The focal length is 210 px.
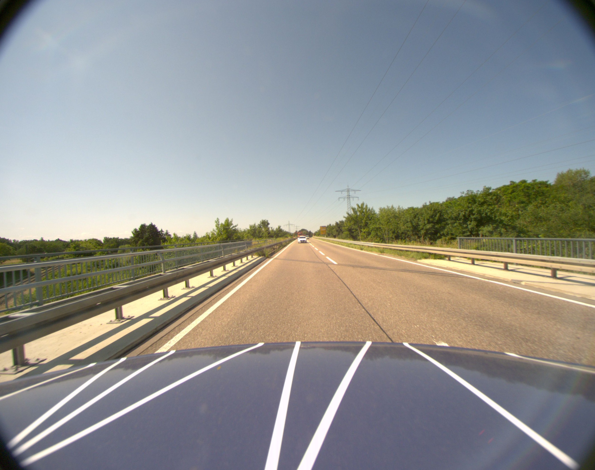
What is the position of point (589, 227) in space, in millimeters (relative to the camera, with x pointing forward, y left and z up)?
(15264, -21239, 746)

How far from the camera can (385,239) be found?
109 feet

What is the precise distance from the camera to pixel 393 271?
31.2 ft

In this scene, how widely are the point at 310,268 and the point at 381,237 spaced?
2494 centimetres

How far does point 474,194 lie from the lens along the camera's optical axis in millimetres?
17409

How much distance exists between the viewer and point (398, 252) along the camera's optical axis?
48.9 feet

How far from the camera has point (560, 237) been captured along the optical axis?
597 inches

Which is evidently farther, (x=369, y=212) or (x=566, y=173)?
(x=566, y=173)

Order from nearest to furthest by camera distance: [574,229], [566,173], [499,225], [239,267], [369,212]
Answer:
[239,267], [499,225], [574,229], [369,212], [566,173]

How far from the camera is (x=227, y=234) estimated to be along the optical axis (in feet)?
90.5

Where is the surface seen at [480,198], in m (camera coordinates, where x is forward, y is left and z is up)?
(15.73, -13.68, 2.93)

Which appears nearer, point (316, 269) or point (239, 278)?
point (239, 278)

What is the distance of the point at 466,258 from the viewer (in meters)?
8.37

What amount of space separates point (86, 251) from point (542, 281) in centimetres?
10194

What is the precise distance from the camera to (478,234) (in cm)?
1662

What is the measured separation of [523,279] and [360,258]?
29.2 feet

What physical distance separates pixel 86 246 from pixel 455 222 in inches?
3902

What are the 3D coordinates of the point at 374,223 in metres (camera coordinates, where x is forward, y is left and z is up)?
(34.01, -12.34, 2.23)

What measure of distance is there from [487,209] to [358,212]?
26.7 m

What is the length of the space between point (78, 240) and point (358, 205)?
89406mm

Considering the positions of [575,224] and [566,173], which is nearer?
[575,224]

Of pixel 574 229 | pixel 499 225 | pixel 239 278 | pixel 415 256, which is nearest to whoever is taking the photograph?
pixel 239 278

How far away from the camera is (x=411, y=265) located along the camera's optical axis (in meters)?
11.2
